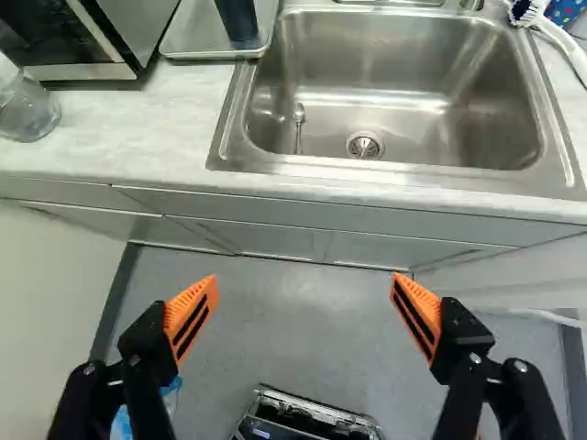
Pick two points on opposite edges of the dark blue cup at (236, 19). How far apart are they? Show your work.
True size ≈ 6.9 cm
Edge pixels: (223, 21), (256, 18)
Size in pixels = √((256 - 223)² + (21 - 18)²) = 33 px
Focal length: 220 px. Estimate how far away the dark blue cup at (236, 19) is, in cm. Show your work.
Depth = focal length · true size / size in pixels = 220 · 6.9 / 33 = 46.0 cm
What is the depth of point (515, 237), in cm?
46.8
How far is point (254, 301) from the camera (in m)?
1.135
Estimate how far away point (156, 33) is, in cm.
44.6
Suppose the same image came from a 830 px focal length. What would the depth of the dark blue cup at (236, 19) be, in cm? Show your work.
Depth = focal length · true size / size in pixels = 830 · 6.9 / 33 = 173.5 cm
